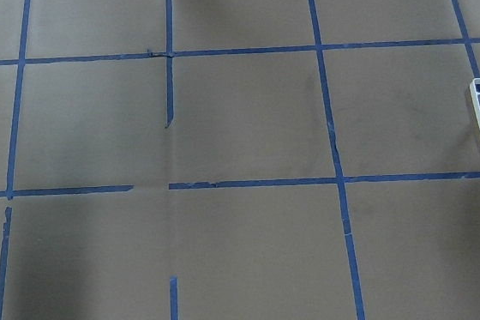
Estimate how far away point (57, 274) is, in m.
0.838
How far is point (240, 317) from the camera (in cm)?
79.8
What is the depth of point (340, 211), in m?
0.855
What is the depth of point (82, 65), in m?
0.985
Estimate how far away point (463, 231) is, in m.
0.832
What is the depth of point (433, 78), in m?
0.940
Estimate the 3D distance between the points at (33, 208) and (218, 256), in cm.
28.0
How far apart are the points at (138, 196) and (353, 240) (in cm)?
31.0
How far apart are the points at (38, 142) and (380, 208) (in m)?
0.518
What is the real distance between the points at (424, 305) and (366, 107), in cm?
30.9
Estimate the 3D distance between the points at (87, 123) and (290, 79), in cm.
32.7
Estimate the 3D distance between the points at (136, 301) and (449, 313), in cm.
41.3
